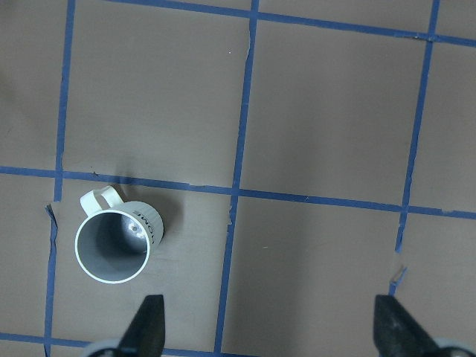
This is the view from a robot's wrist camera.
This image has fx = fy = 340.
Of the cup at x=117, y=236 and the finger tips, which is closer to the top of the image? The cup at x=117, y=236.
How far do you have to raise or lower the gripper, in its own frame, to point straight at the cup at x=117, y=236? Down by 2.0 inches.
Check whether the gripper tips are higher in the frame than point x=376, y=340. Yes.
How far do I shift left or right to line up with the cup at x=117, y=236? Left by 7.0 inches.
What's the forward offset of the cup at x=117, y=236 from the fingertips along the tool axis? Roughly 12.0 inches.
